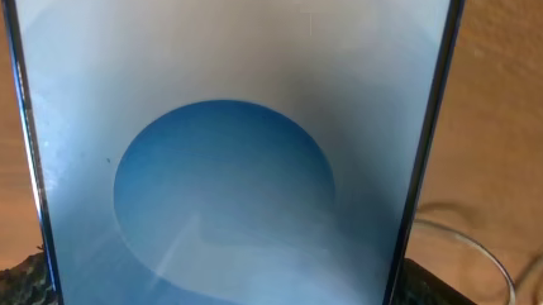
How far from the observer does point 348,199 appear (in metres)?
0.081

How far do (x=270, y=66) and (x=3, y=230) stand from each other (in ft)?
0.829

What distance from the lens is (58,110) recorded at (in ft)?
0.228

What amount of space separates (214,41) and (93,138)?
0.029 metres

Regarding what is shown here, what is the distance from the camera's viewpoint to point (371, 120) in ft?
0.244

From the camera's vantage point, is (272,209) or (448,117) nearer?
(272,209)

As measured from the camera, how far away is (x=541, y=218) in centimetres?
45.0

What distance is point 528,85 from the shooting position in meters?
0.346

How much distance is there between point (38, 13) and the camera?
0.207ft

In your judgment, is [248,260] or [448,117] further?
[448,117]

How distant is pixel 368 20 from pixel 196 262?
0.057 meters

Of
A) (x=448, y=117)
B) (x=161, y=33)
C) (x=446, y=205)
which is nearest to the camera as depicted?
(x=161, y=33)

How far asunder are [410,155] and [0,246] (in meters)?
0.270

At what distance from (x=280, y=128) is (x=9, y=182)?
22.5cm

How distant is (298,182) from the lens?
0.079 meters

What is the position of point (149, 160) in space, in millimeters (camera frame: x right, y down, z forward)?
(-23, 1, 75)

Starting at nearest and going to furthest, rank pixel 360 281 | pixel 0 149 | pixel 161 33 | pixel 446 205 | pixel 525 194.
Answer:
pixel 161 33 → pixel 360 281 → pixel 0 149 → pixel 446 205 → pixel 525 194

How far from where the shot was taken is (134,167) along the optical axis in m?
0.075

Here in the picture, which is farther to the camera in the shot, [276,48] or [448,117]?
[448,117]

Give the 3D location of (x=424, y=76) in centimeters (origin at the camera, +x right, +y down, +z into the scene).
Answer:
(2.6, -1.3, 7.1)

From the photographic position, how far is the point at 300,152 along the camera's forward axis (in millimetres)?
76

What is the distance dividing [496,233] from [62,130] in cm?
45.7

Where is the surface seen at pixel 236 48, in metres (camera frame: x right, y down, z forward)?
(-0.006, -0.017, 0.067)
